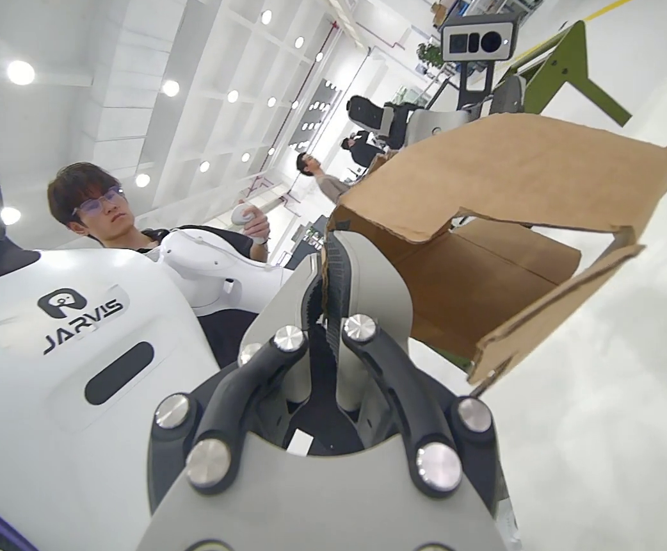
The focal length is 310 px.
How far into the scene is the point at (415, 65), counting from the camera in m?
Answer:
5.01
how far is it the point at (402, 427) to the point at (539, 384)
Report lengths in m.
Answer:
0.45
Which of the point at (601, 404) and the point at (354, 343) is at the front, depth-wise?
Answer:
point at (354, 343)
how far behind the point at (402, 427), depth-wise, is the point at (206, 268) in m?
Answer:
0.41
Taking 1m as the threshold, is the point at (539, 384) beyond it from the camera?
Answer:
No.
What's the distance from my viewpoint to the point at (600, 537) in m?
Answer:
0.26
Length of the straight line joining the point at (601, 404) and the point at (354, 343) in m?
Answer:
0.39
